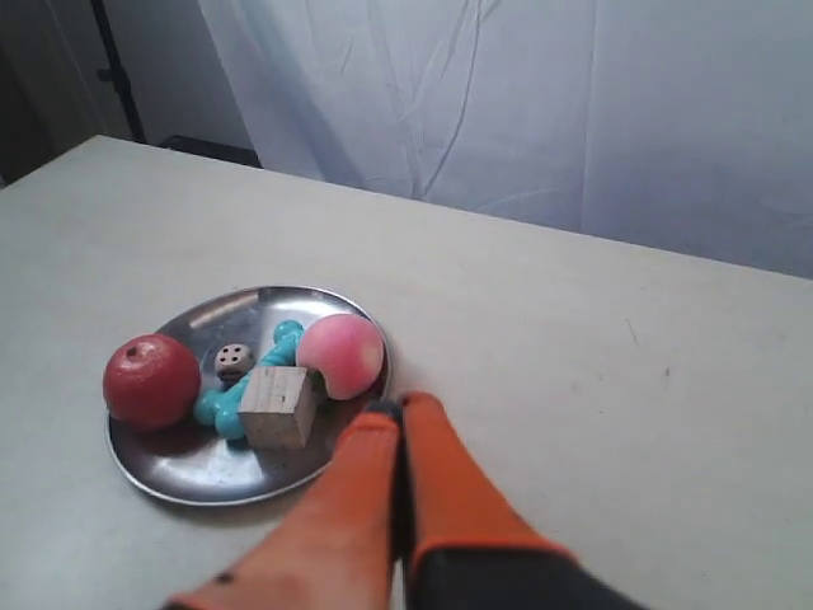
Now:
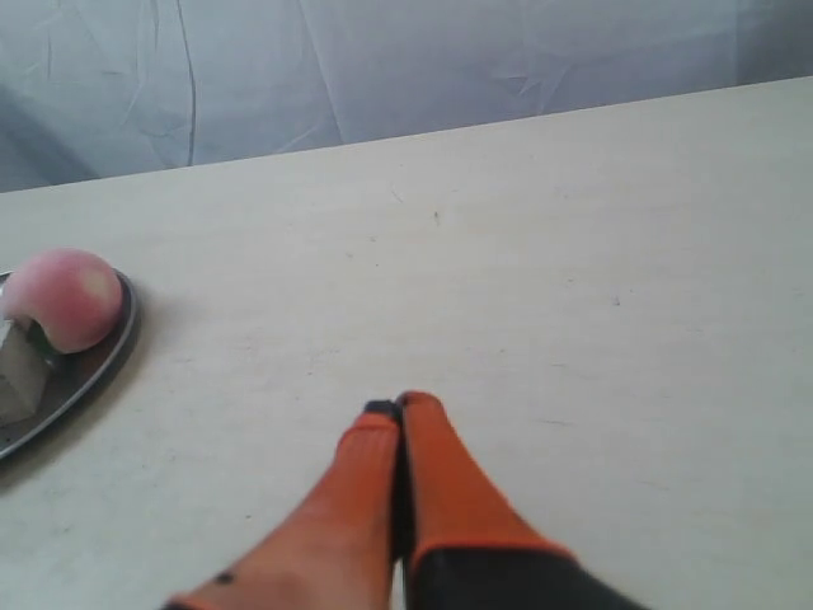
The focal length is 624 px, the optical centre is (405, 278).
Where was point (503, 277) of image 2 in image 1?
[719, 483]
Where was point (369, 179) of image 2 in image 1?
[606, 295]
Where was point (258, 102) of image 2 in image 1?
[514, 150]
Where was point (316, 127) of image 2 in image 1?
[560, 187]
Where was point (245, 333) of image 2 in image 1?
[473, 438]
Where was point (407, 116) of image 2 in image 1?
[654, 207]
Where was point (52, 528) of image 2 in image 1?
hidden
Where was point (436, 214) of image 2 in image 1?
[666, 370]
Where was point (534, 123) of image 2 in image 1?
[791, 287]
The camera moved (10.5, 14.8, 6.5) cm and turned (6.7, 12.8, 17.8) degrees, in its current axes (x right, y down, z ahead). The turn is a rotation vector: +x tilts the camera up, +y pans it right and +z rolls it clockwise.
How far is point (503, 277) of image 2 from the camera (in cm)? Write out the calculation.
In image 1: (719, 483)
Lens distortion: small
Corrected for the turn = (719, 483) rotated by (-6.7, -12.8, -17.8) degrees = (623, 462)
Shift in y = 462 - 277 = 185 px
Pixels from centre = 462 - 278 = 184 px
Depth = (focal length * move down - pixels from centre * move ahead) / shift = (624 * 14.8 - 184 * 6.5) / 185 = (9235.2 - 1196) / 185 = 8039.2 / 185 = 43.5 cm
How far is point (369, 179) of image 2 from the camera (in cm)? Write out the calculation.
In image 1: (606, 295)
Lens distortion: small
Corrected for the turn = (606, 295) rotated by (-6.7, -12.8, -17.8) degrees = (470, 326)
Shift in y = 326 - 179 = 147 px
Pixels from centre = 326 - 278 = 48 px
Depth = (focal length * move down - pixels from centre * move ahead) / shift = (624 * 14.8 - 48 * 6.5) / 147 = (9235.2 - 312) / 147 = 8923.2 / 147 = 60.7 cm
